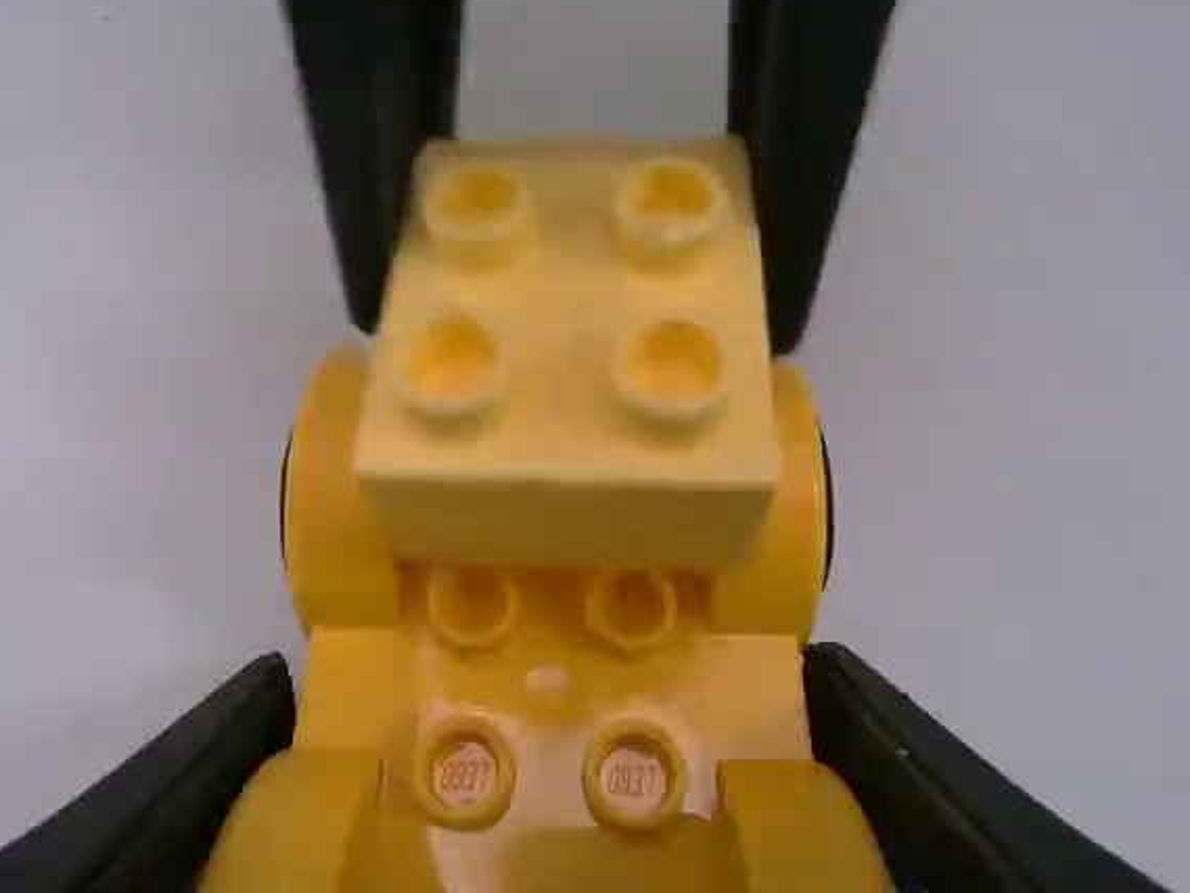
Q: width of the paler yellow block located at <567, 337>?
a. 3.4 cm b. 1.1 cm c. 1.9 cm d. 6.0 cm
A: a
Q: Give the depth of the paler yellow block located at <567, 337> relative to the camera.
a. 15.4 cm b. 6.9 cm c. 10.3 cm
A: b
